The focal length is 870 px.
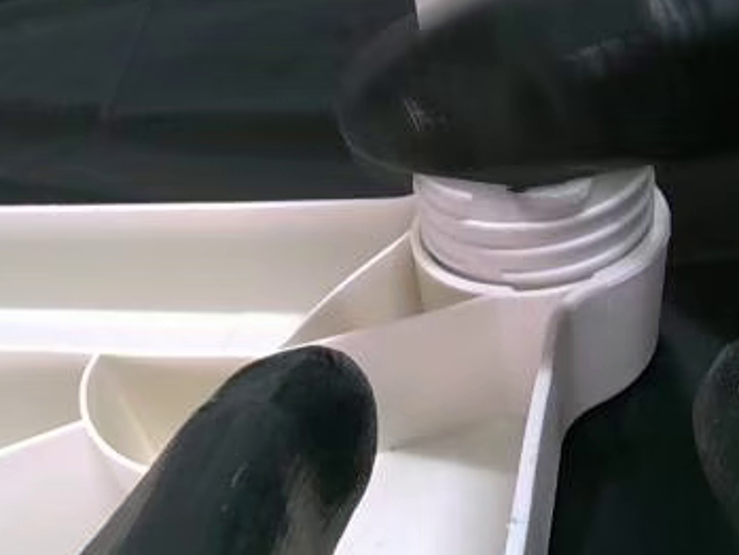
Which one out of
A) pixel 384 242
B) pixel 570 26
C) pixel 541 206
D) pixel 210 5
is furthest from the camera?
pixel 210 5

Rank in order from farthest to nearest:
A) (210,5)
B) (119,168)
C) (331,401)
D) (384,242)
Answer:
(210,5), (119,168), (384,242), (331,401)

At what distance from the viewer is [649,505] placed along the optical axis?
15.5 centimetres

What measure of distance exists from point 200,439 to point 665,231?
122 millimetres

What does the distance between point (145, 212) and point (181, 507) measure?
146mm

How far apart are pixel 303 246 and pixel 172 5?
24.5 cm

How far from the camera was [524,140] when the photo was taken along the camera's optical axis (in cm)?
12.6

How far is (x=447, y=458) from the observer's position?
0.168 metres

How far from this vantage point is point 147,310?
0.219 m

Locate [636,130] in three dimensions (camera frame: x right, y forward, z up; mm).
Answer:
(37, 119, 21)

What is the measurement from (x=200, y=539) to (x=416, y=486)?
0.346 ft

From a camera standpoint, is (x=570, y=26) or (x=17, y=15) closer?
(x=570, y=26)

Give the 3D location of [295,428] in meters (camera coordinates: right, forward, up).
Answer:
(-0.007, 0.079, -0.014)

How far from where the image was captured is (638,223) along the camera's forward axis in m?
0.159

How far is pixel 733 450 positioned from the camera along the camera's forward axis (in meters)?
0.085

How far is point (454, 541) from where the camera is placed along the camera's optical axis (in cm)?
15.4

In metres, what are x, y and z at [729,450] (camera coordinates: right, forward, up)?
(0.038, 0.086, -0.018)

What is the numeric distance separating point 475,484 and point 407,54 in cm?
8.0

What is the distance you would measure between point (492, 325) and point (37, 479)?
8.5 cm

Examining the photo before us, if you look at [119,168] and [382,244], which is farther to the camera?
[119,168]

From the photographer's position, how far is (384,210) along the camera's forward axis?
189 millimetres

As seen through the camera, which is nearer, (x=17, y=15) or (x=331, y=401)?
(x=331, y=401)

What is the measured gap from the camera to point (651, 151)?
4.80 inches
